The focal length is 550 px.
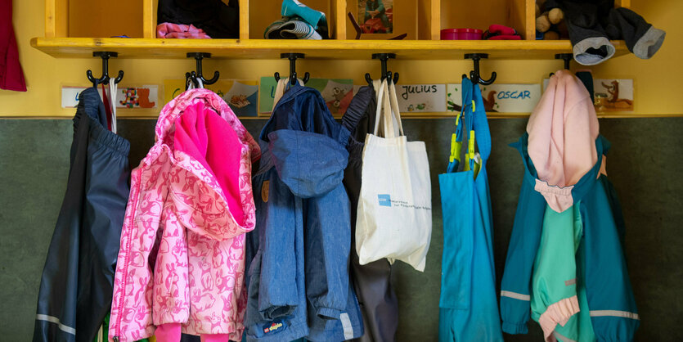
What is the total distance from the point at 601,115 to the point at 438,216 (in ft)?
2.19

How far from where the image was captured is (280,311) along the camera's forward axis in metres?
1.54

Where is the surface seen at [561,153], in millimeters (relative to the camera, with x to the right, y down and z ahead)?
(669, -53, 1685)

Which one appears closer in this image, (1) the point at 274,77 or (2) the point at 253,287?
(2) the point at 253,287

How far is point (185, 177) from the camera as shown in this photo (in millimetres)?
1584

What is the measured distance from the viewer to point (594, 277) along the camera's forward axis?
1.64 metres

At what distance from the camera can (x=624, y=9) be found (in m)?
1.68

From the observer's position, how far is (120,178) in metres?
1.58

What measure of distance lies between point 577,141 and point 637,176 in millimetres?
440

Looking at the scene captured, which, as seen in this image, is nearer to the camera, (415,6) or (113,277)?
(113,277)

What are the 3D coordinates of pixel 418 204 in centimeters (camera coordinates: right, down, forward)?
(23, 10, 163)

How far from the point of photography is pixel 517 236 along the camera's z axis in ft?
5.72

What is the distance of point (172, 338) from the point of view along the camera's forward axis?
59.8 inches

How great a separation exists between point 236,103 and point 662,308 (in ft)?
5.36

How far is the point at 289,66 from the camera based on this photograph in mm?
1819

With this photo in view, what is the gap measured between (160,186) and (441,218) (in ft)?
3.10

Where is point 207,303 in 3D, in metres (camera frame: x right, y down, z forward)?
(-0.38, 0.37, 1.56)

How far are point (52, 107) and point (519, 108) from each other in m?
1.59

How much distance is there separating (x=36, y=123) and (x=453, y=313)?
4.92 ft

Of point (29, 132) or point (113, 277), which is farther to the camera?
point (29, 132)

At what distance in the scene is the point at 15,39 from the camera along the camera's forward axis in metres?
1.85
